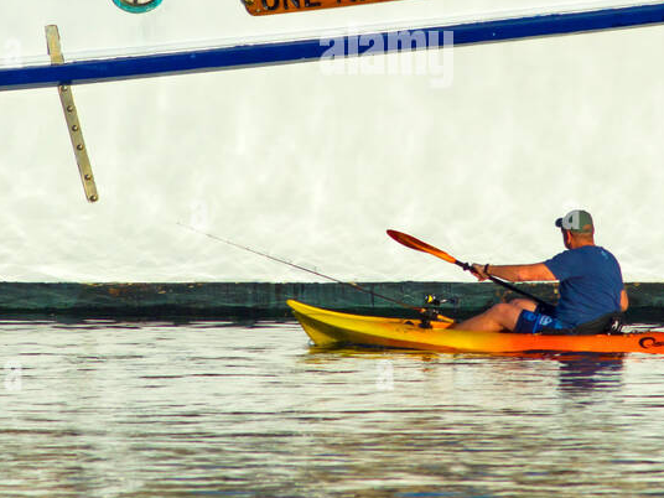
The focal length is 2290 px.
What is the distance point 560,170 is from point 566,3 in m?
0.92

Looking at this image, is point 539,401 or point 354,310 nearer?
point 539,401

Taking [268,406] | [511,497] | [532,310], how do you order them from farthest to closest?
[532,310] > [268,406] > [511,497]

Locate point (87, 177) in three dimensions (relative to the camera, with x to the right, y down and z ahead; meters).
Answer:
(-1.35, -0.39, 12.65)

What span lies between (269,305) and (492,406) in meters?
2.45

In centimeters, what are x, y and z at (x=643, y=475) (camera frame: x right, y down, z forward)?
(125, 91, 924)

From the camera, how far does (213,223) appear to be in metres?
12.7

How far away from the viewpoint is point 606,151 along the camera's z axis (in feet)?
40.6

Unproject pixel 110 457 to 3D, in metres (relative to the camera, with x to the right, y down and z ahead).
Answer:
(-0.91, 0.86, 9.57)

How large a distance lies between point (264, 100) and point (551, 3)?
1.65m

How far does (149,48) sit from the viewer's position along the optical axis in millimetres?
12469

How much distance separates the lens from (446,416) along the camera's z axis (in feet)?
34.5

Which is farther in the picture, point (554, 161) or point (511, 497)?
point (554, 161)

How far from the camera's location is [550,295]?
12731 mm

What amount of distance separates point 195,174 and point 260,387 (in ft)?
6.44

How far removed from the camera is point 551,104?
12334 millimetres

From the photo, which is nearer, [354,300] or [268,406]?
[268,406]

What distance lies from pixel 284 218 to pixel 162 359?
1355 mm

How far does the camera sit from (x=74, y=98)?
12.6 metres

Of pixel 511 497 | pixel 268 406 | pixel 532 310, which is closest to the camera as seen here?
pixel 511 497

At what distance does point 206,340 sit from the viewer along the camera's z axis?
40.4 ft

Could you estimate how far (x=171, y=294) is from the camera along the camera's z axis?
1283 centimetres

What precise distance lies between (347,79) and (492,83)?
2.58ft
